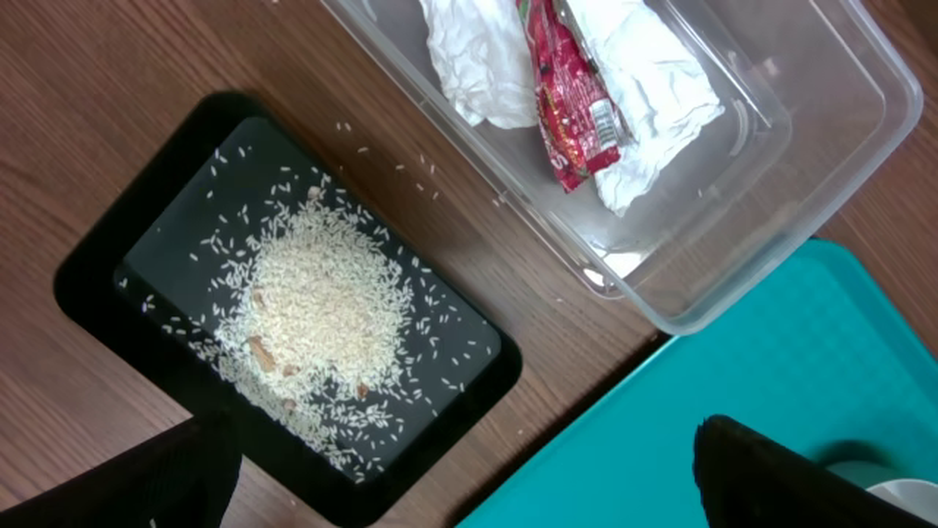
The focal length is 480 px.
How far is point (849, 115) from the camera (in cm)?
27.8
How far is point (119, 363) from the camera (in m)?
0.35
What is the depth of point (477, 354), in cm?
36.4
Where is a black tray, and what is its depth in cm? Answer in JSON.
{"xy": [229, 153], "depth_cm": 33.1}
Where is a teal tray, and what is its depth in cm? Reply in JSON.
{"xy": [809, 364], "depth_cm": 38.3}
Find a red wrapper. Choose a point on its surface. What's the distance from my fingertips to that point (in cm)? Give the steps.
Where the fingertips would meet: pixel (466, 434), depth ≈ 9.5 cm
Red wrapper: pixel (581, 129), depth ≈ 31.8 cm
Forward = object depth - fingertip depth = 31.8 - 9.5 = 22.3 cm
Right of the fingertips ≈ 7.5 cm
Down from the fingertips ≈ -12.4 cm
Straight-line distance = √(forward² + right² + down²) = √(22.3² + 7.5² + (-12.4)²) = 26.6 cm
